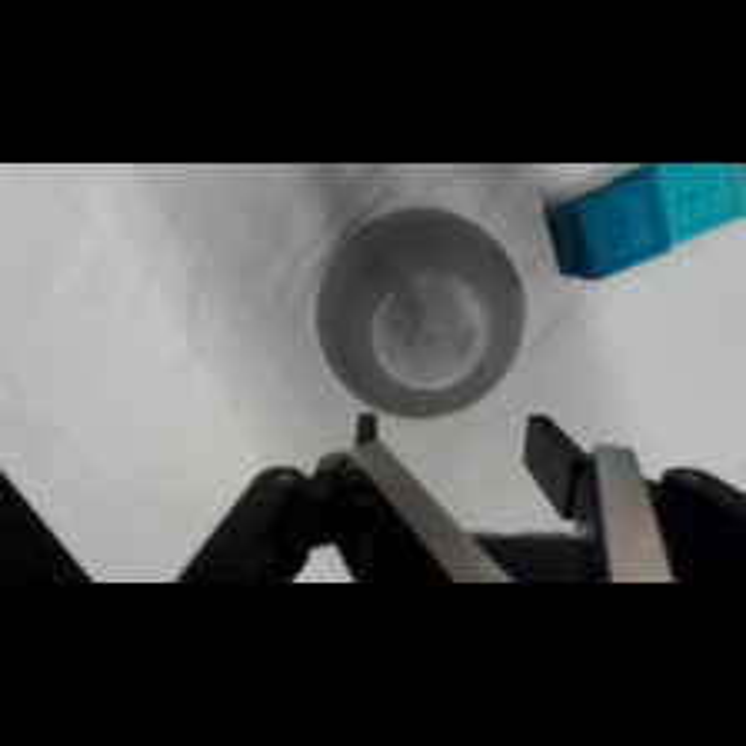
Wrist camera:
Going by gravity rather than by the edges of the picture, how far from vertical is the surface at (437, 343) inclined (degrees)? 88
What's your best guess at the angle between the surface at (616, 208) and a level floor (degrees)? 2
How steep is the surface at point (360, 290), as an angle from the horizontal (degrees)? 36
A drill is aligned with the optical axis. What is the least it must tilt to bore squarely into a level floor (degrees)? 17
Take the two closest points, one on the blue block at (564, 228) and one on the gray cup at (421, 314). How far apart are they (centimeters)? 4
